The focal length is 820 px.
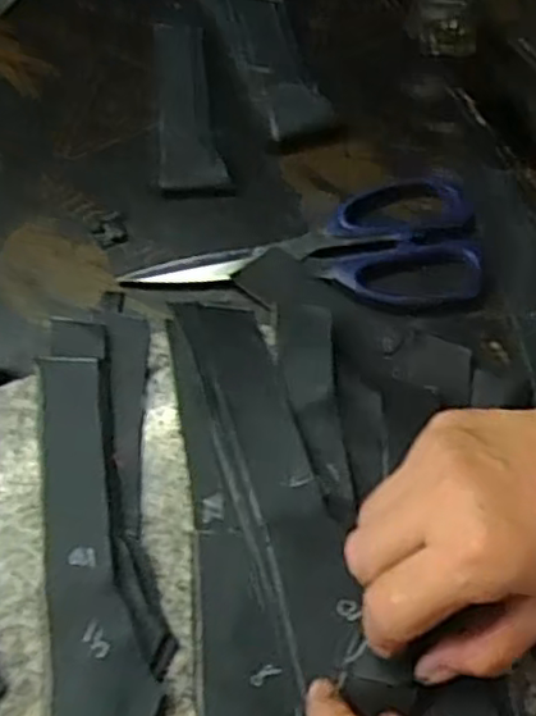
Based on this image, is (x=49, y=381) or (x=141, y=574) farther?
(x=49, y=381)

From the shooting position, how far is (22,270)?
1.494 feet

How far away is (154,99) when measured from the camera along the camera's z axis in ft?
1.65

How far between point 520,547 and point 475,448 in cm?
3.9

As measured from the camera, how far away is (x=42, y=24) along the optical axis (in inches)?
21.33

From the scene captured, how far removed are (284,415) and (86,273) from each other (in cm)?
14.3

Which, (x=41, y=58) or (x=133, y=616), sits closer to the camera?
(x=133, y=616)

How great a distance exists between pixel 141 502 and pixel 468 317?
187 millimetres

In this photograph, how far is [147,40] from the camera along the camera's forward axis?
0.53m

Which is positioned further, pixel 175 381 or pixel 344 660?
pixel 175 381

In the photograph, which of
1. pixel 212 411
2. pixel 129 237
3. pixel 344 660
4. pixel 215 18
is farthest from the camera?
pixel 215 18

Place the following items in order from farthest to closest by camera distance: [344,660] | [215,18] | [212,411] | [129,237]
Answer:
1. [215,18]
2. [129,237]
3. [212,411]
4. [344,660]

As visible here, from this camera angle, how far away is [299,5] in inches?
20.56

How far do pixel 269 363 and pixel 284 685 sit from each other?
141mm

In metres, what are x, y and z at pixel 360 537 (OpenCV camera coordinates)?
(0.035, 0.067, 0.318)

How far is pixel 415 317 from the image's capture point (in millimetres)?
421

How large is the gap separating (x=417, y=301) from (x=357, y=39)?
0.657ft

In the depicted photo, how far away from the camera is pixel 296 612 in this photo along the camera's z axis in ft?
1.13

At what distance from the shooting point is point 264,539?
356mm

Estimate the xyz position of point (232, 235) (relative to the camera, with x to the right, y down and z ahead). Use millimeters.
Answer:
(-20, -69, 453)

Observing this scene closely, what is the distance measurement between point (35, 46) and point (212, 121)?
0.14 meters

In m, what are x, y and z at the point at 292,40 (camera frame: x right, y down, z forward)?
(0.015, -0.201, 0.501)

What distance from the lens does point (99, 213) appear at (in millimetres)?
466
